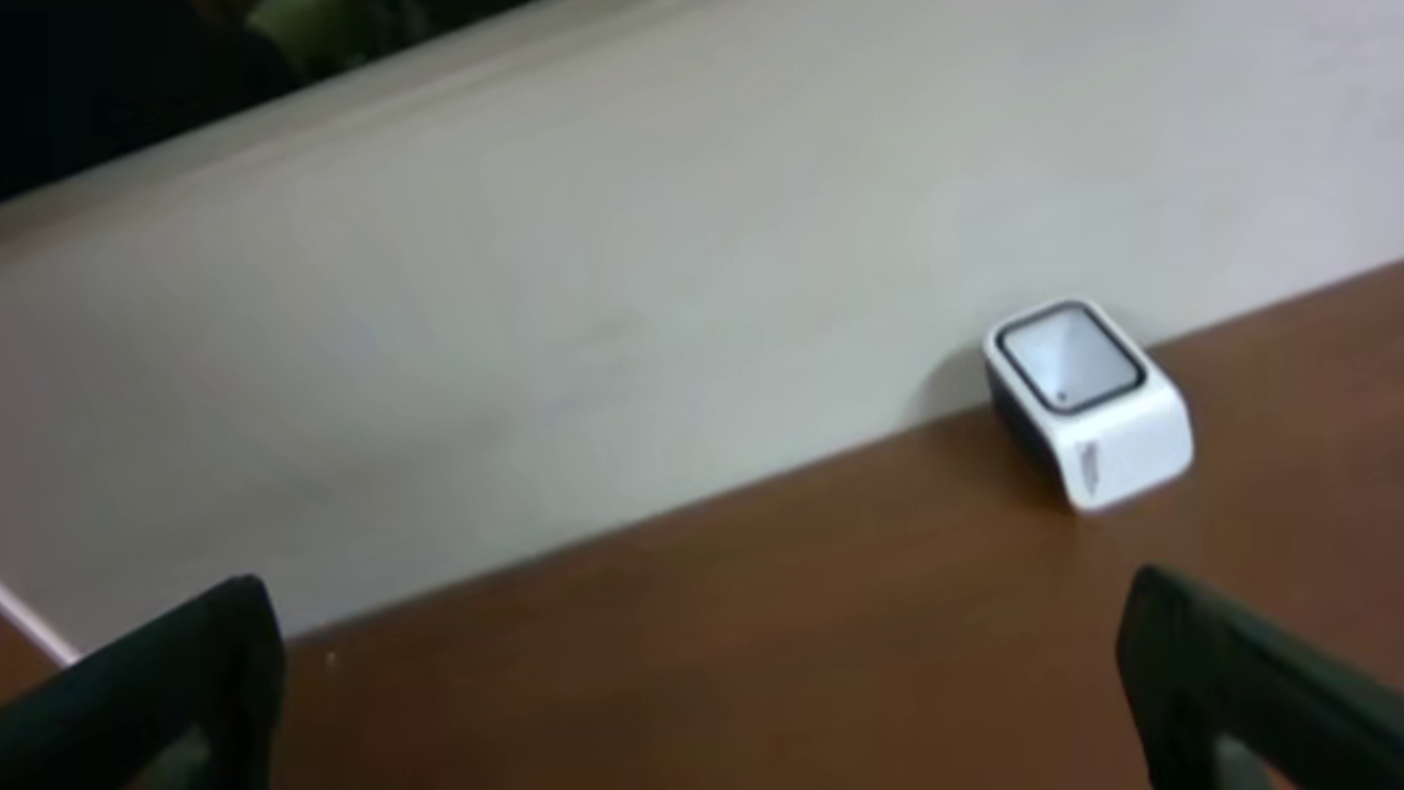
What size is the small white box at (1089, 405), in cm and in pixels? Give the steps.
Actual size ~ 14.1 cm
Opposite edges: (1014, 317), (1156, 483)
Size in the image = sqrt((1156 - 1014)**2 + (483 - 317)**2) = 218 px
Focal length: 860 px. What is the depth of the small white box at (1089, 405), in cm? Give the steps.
Distance from the camera = focal length * actual size / size in the image = 860 * 14.1 / 218 = 55.6 cm
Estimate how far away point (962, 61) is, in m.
0.57
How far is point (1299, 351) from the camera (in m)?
0.61
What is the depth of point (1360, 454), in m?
0.52
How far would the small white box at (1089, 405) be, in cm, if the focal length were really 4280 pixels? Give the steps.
Distance from the camera = focal length * actual size / size in the image = 4280 * 14.1 / 218 = 276.8 cm
